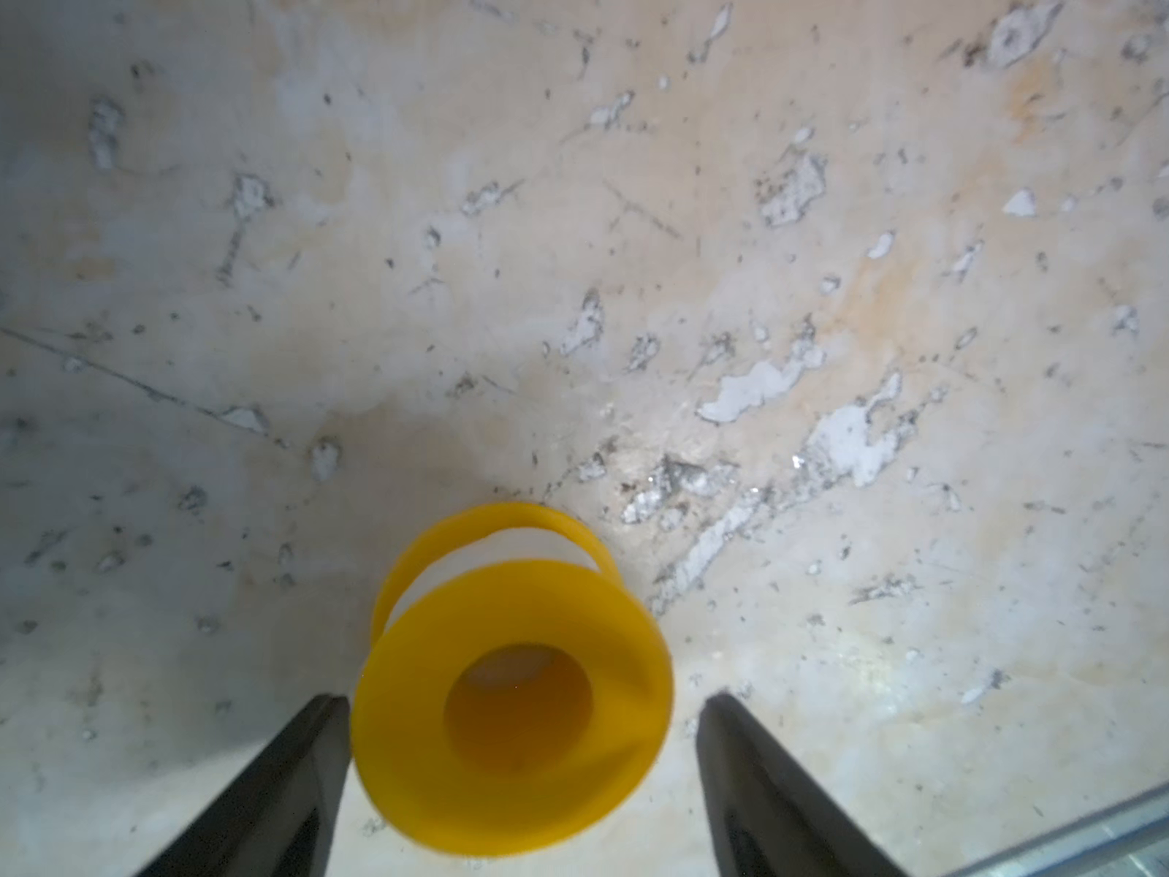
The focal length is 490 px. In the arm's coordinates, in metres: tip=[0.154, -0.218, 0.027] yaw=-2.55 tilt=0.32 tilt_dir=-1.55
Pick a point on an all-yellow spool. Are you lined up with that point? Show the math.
All-yellow spool: at (435, 750)
Going straight down, the gripper lands at: (520, 659)
Offset right in the picture ≈ -0.019 m
Offset up in the picture ≈ 0.004 m
Picture right, in the arm's axes = (cos(yaw), sin(yaw)) = (cos(-2.55), sin(-2.55)) = (-0.830, -0.558)
Picture up, in the arm's axes = (-sin(yaw), cos(yaw)) = (0.558, -0.830)
Move = offset right × picture right + offset up × picture up = -0.019 × (-0.830, -0.558) + 0.004 × (0.558, -0.830) = (0.018, 0.007) m
Target = tip + move = (0.154, -0.218) + (0.018, 0.007) = (0.172, -0.211) m
Distance to move = √(0.018² + 0.007²) = 0.019 m
Lined up (within 0.02 m)? 0.019 < 0.02, so yes
